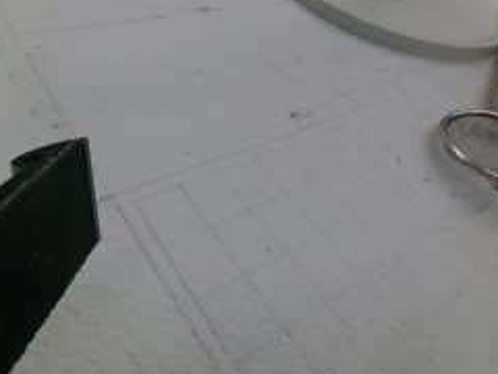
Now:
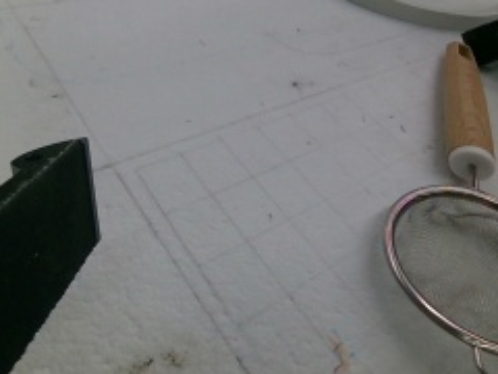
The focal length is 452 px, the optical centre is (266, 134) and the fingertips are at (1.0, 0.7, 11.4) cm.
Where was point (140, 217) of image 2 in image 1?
[138, 250]
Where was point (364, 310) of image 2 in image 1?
[360, 347]
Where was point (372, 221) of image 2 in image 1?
[369, 255]
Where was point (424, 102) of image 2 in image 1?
[419, 133]
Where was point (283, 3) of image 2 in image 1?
[281, 32]
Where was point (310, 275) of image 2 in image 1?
[307, 310]
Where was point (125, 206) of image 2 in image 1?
[124, 239]
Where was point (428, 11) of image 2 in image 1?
[423, 42]
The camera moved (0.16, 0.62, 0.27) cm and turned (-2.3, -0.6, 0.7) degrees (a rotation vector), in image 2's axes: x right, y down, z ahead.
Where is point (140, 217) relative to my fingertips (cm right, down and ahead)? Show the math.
In image 1: (138, 250)
Lens distortion: small
Without the rotation = (138, 250) rotated by (2.3, 0.6, -0.7) degrees = (146, 232)
Disparity in y = 232 - 217 = 15 px
Pixels from centre = 232 - 134 = 98 px
Depth = (focal length * move down - pixels from centre * move ahead) / disparity = (452 * 0.62 - 98 * 0.27) / 15 = (280.24 - 26.46) / 15 = 253.78 / 15 = 16.9 cm
Right of the camera = (x - centre x) * depth / focal length = (140 - 266) * 16.9 / 452 = -4.7 cm
Down from the camera = (y - centre y) * depth / focal length = (217 - 134) * 16.9 / 452 = 3.1 cm
From the fingertips = (right, down, depth) - fingertips = (-4.7, 3.1, 16.9) - (1.0, 0.7, 11.4) = (-5.7, 2.4, 5.5) cm
Between the fingers? no
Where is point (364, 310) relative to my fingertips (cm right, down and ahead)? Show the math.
In image 1: (360, 347)
Lens distortion: small
Without the rotation = (360, 347) rotated by (2.3, 0.6, -0.7) degrees = (366, 325)
Disparity in y = 325 - 310 = 15 px
Pixels from centre = 325 - 134 = 191 px
Depth = (focal length * move down - pixels from centre * move ahead) / disparity = (452 * 0.62 - 191 * 0.27) / 15 = (280.24 - 51.57) / 15 = 228.67 / 15 = 15.2 cm
Right of the camera = (x - centre x) * depth / focal length = (364 - 266) * 15.2 / 452 = 3.3 cm
Down from the camera = (y - centre y) * depth / focal length = (310 - 134) * 15.2 / 452 = 5.9 cm
From the fingertips = (right, down, depth) - fingertips = (3.3, 5.9, 15.2) - (1.0, 0.7, 11.4) = (2.3, 5.2, 3.8) cm
Between the fingers? no
